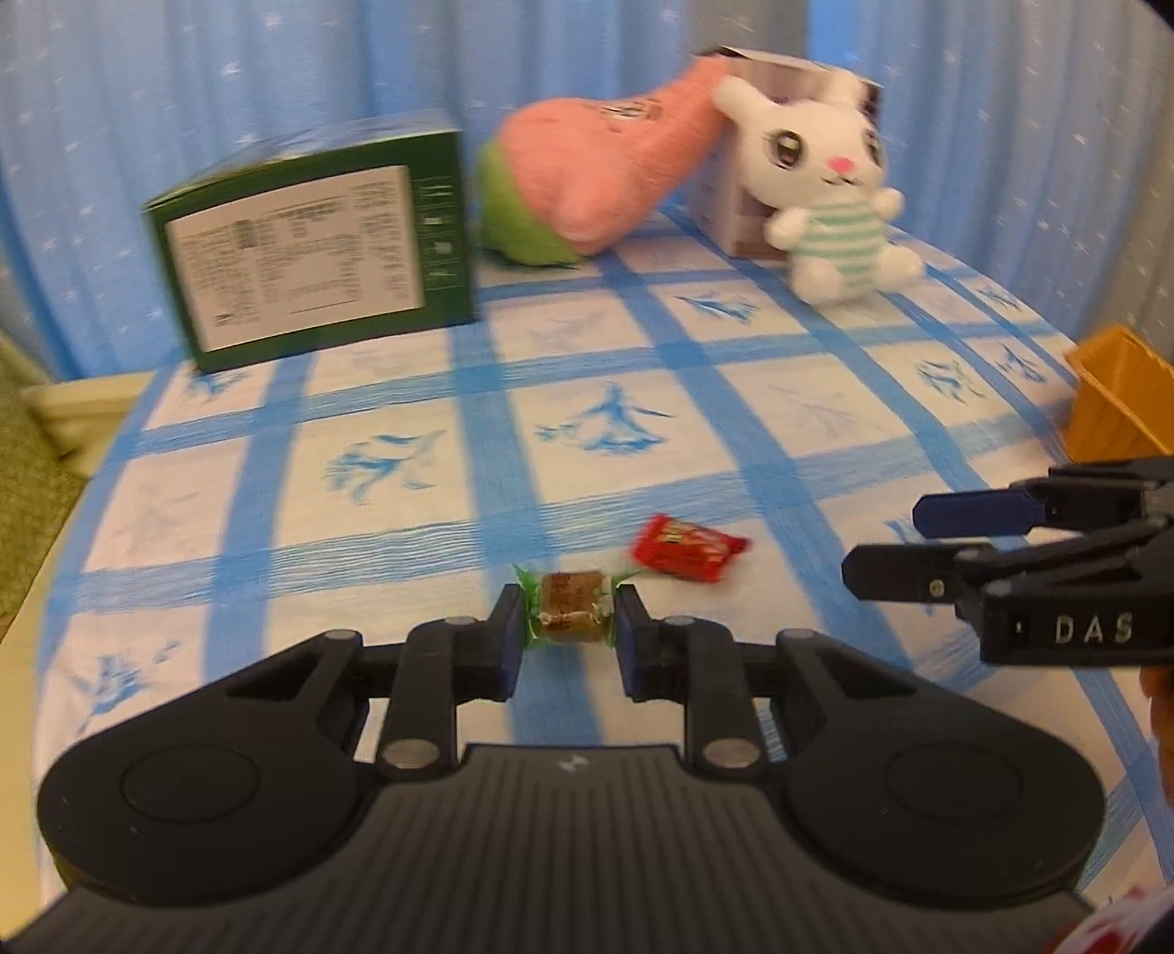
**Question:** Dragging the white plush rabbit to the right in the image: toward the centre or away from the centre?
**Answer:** Away from the centre.

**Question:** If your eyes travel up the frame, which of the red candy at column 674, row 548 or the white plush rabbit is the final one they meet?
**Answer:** The white plush rabbit.

